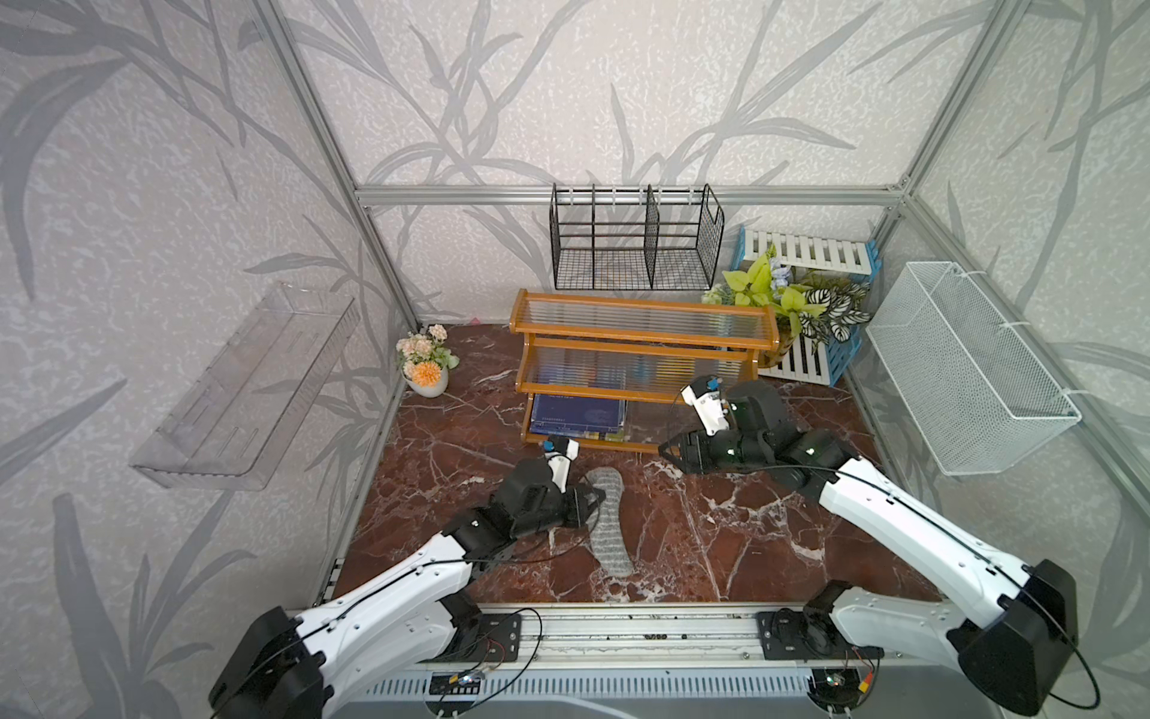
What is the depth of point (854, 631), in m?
0.618
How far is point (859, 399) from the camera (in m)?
1.117
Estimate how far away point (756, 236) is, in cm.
103.3
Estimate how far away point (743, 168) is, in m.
0.942
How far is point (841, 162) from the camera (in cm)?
93.3
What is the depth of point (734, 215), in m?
1.036
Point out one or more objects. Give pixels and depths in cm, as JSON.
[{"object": "orange wooden three-tier bookshelf", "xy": [593, 371], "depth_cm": 107.6}, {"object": "white blue wooden crate", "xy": [822, 360], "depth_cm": 112.9}, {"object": "green potted plant", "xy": [765, 281], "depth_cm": 94.3}, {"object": "black wire mesh organizer", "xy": [623, 238], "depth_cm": 107.2}, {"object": "aluminium base rail", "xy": [682, 639], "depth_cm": 76.2}, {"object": "flower bouquet in white pot", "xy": [424, 359], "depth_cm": 99.9}]
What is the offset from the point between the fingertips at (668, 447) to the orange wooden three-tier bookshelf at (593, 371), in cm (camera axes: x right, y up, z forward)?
-13.6, 12.3, 31.7
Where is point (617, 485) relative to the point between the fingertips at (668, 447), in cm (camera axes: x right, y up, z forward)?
-8.5, -8.1, 6.2
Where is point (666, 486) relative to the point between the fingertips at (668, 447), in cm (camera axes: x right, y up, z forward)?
2.2, -11.6, 17.2
